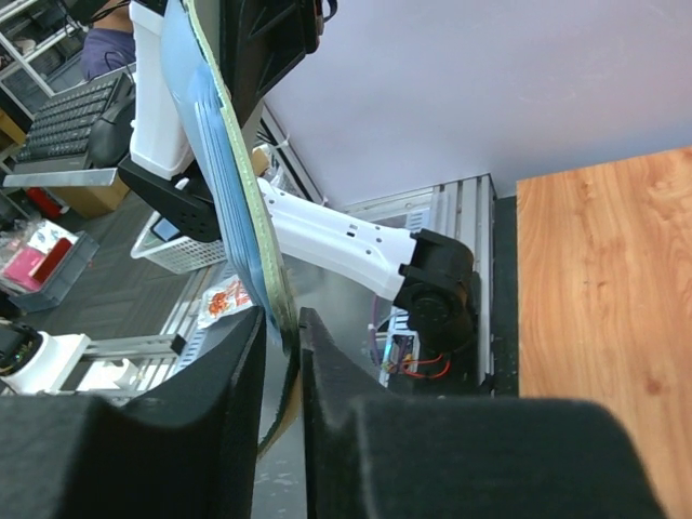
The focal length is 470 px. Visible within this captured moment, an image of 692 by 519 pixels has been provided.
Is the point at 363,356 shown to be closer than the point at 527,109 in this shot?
Yes

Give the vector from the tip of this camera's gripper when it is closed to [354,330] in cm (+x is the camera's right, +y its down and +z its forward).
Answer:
(3.0, 8.0, 50.4)

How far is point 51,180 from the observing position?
0.609 meters

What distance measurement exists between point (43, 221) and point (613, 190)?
3662mm

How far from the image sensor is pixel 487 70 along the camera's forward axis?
64.0cm

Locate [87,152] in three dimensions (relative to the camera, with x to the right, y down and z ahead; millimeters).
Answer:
(-330, -136, 562)

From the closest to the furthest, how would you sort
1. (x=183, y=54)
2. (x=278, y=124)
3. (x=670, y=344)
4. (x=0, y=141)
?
(x=183, y=54) < (x=670, y=344) < (x=278, y=124) < (x=0, y=141)

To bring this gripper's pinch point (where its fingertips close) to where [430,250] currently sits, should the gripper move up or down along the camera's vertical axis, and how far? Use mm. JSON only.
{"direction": "up", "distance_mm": 28}

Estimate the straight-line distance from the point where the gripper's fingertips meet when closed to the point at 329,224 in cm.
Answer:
34.5

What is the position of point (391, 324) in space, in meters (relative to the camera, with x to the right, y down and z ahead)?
(0.060, 0.087, 0.631)

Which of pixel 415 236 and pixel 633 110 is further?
pixel 633 110

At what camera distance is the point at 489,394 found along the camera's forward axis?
507mm

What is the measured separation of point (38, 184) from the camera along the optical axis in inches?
25.10

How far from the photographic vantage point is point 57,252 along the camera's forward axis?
10.305 feet

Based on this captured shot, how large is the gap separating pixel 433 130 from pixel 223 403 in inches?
27.55

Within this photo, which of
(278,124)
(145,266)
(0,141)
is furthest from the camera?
(0,141)

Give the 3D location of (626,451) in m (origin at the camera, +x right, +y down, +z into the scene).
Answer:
(0.019, 0.013, 0.034)

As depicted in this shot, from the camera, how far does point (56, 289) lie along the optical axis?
3.057 m

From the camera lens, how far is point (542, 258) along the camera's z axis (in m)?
0.606

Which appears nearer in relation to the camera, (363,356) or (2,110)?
(363,356)

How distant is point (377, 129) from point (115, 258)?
2.930 metres

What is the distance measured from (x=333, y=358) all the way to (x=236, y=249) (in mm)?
46

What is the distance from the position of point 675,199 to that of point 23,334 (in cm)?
103.5

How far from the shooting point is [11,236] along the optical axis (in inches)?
125.91

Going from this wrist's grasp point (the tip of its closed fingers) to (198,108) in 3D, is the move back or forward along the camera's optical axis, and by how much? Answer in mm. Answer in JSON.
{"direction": "back", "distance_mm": 21}

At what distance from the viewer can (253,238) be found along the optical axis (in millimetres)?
126

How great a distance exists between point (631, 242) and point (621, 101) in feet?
0.658
